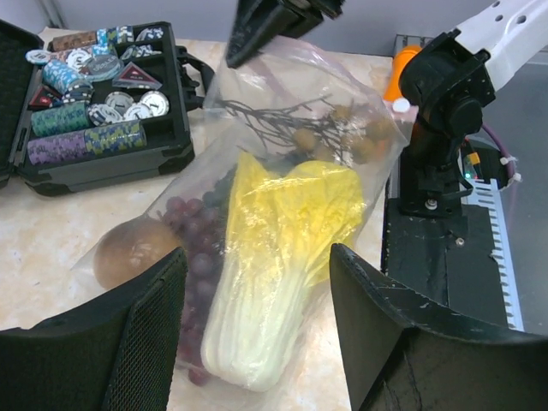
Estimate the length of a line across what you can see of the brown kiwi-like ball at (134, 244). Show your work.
Real size ≈ 7.4 cm
Endpoints: (94, 273), (165, 224)
Size in pixels = √((165 - 94)² + (273 - 224)²) = 86 px
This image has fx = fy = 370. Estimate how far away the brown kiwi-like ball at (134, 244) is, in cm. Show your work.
Distance = focal length × real size / size in pixels = 370 × 7.4 / 86 = 31.8 cm
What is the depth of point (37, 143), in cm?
44.2
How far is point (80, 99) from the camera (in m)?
0.497
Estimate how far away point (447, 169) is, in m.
0.456
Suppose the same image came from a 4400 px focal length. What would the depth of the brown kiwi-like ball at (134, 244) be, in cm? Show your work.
Distance = focal length × real size / size in pixels = 4400 × 7.4 / 86 = 378.6 cm
